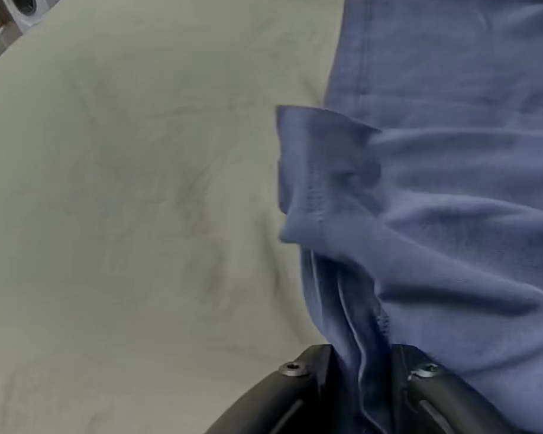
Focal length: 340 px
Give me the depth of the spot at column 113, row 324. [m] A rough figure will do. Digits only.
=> 0.13
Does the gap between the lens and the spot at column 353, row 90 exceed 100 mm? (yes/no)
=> yes
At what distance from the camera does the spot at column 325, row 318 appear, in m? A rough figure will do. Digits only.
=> 0.14
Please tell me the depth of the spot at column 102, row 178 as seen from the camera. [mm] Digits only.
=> 180
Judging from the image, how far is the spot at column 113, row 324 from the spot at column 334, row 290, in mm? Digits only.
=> 96
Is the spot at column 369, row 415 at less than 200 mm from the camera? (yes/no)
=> yes
